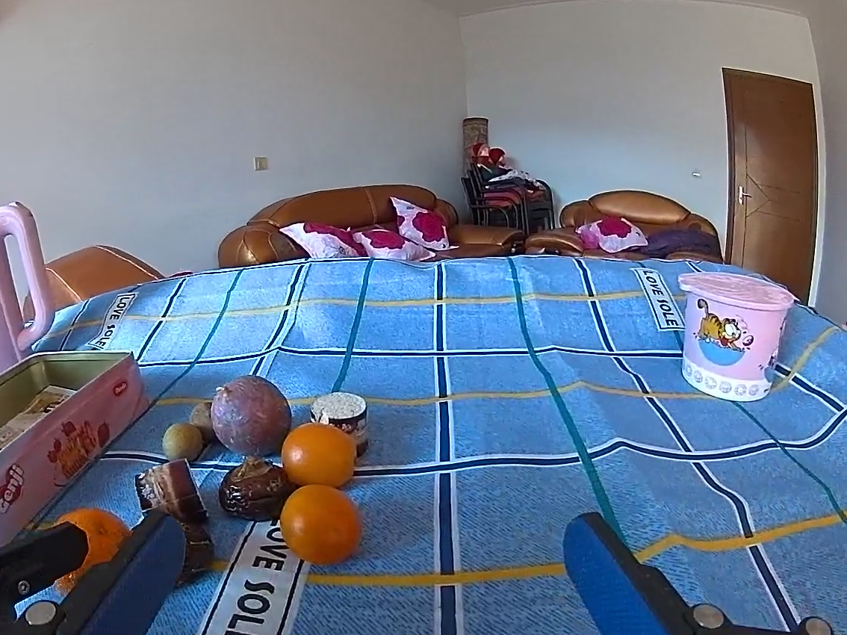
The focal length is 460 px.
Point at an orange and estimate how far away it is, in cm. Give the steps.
Position in the image: (320, 520)
Edge pixels: (280, 524), (361, 524)
Span in the image = 361 - 280 = 81 px
Physical span ≈ 3.5 cm
Distance from the camera = focal length · physical span / span in the image = 460 · 3.5 / 81 = 19.9 cm
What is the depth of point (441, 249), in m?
2.983
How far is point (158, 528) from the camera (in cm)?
9.5
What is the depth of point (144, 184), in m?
2.138
